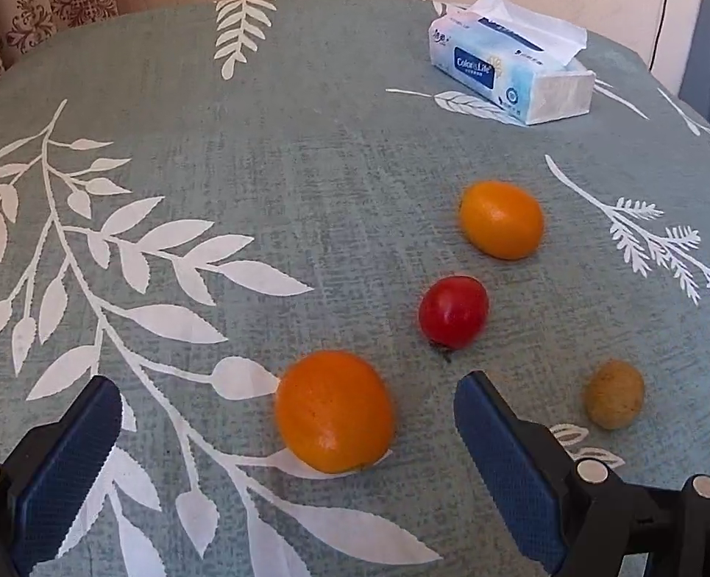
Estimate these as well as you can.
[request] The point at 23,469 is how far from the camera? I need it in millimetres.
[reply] 64
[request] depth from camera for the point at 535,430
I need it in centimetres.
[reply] 9.1
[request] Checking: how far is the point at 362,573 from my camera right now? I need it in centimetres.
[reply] 12.4
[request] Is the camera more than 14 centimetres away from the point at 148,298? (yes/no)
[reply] yes
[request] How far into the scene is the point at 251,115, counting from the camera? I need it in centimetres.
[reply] 28.8
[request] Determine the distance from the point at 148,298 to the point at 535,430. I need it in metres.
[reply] 0.163
